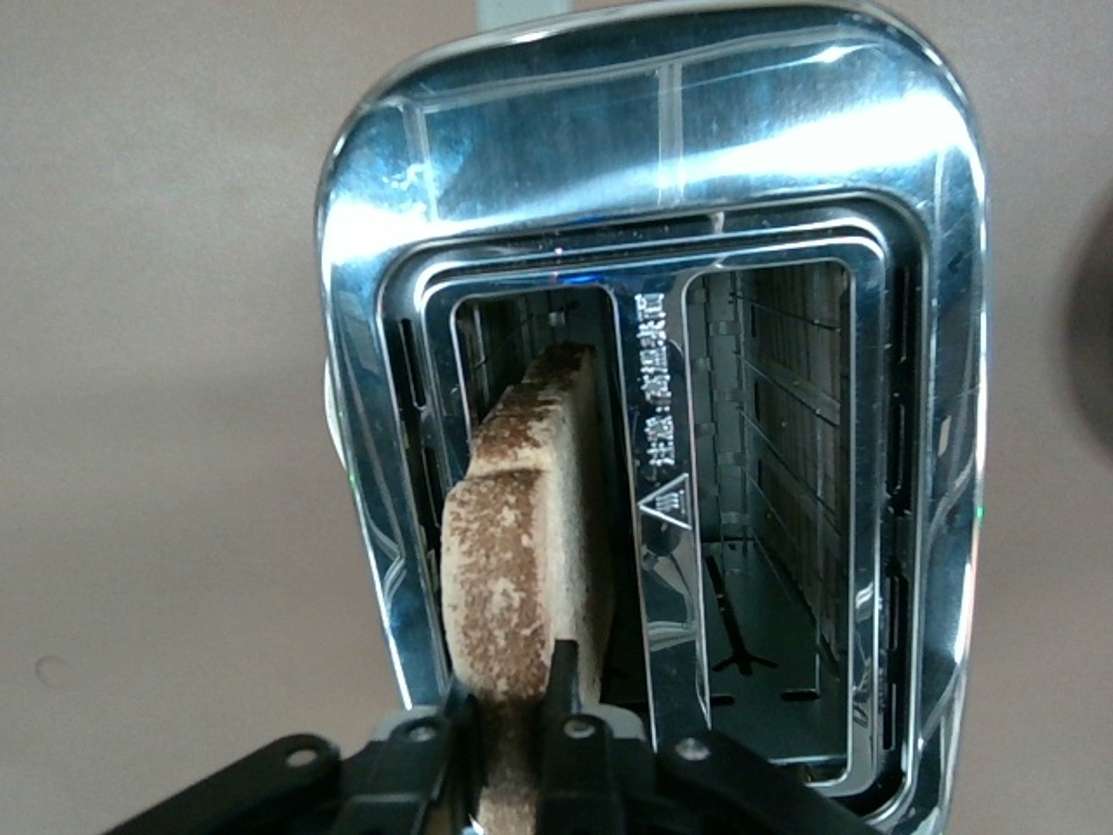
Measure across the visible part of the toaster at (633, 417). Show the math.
Real size ≈ 15.6 cm
Edge pixels: (333, 417), (985, 417)
Size in pixels = 985 - 333 = 652 px
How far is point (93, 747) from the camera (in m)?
0.418
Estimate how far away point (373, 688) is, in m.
0.396
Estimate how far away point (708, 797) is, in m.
0.100
